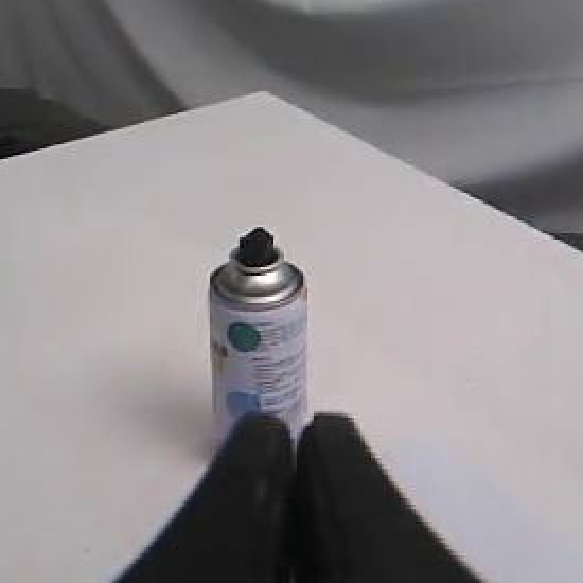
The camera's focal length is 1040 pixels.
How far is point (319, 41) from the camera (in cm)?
140.7
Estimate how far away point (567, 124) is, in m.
1.15
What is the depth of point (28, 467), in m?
0.66
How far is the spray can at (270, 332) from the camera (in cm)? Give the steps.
Real size ~ 5.6 cm
Opposite edges: (210, 336), (305, 331)
Size in the image = sqrt((305 - 210)**2 + (336 - 331)**2) = 95 px
Distance = focal length * real size / size in the image = 1040 * 5.6 / 95 = 61.3 cm
